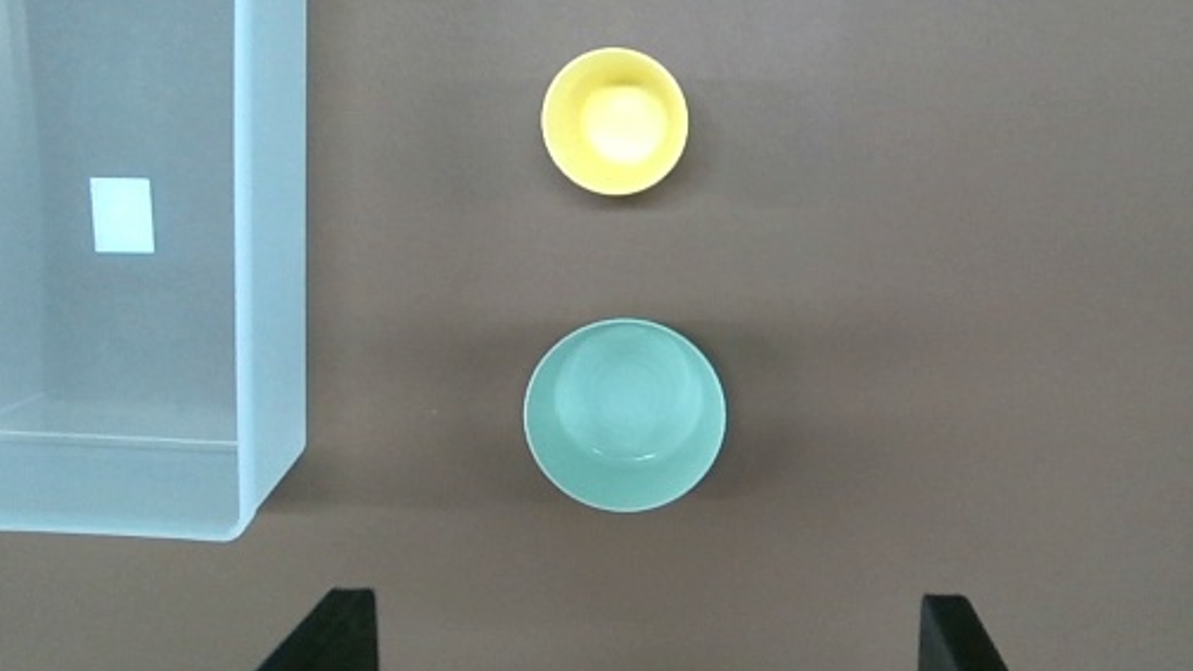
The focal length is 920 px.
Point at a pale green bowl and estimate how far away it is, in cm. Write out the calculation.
Position in the image: (622, 399)
Endpoints: (525, 414), (724, 414)
Size in pixels = 724 - 525 = 199 px
Actual size ~ 12.3 cm
Depth = focal length * actual size / size in pixels = 920 * 12.3 / 199 = 56.9 cm
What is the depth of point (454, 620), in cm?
61.2
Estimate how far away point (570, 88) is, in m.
0.515
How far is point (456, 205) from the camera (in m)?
0.569
